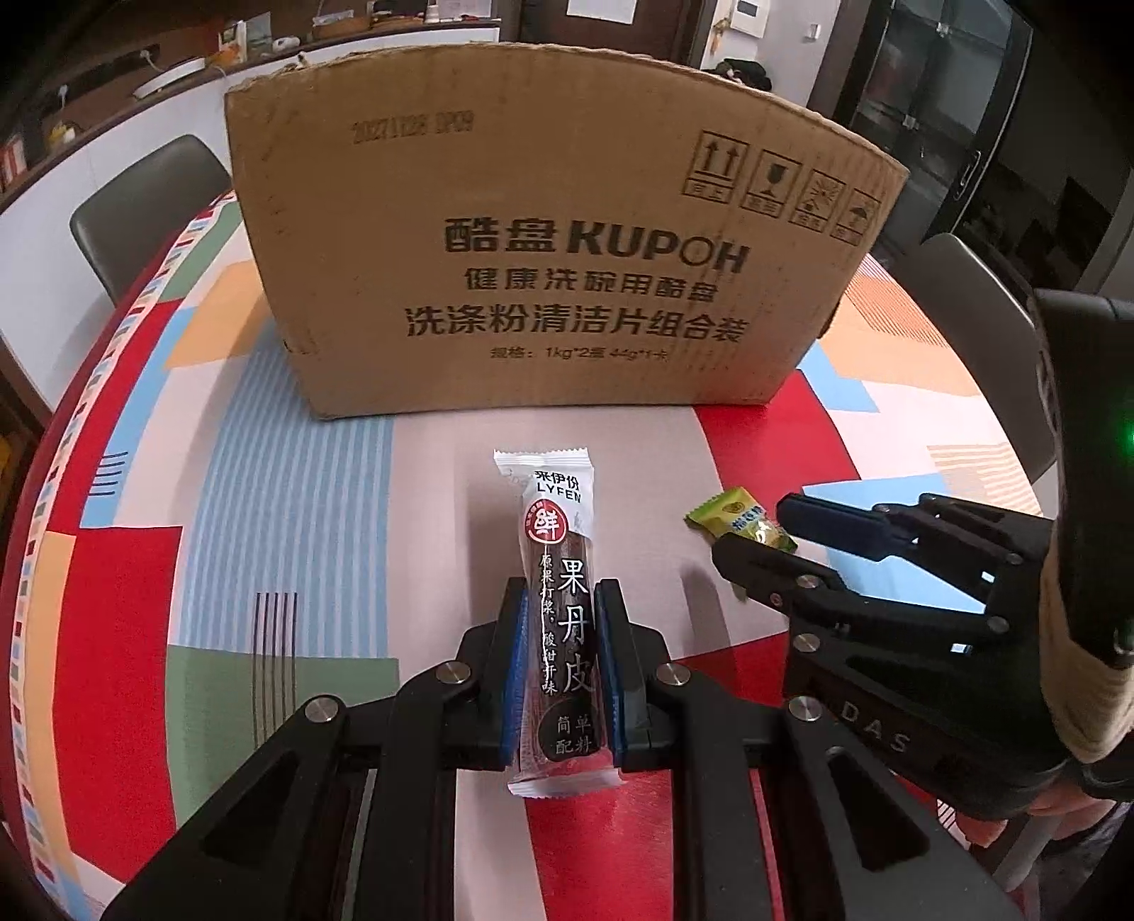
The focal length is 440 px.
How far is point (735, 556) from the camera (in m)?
0.141
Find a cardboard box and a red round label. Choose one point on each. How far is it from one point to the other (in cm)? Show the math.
Cardboard box: at (474, 225), depth ≈ 10.9 cm
Red round label: at (545, 523), depth ≈ 12.0 cm
Gap in the image plane ≈ 8.9 cm
Depth gap = 12.0 - 10.9 = 1.1 cm
Distance = √(gap in the image plane² + depth gap²) = √(8.9² + 1.1²) = 9.0 cm
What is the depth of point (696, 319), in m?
0.154
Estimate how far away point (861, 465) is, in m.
0.205
